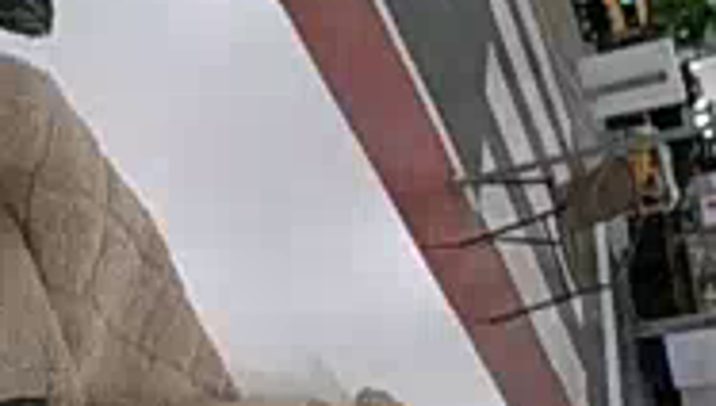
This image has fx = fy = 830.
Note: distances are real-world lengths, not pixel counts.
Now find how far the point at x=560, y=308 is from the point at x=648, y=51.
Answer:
3.07 m
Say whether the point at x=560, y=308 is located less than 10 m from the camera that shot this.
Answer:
yes
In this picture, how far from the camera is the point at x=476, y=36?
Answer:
4.86 m
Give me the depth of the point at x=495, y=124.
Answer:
4.77 m
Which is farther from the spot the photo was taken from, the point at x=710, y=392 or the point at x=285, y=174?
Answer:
the point at x=710, y=392
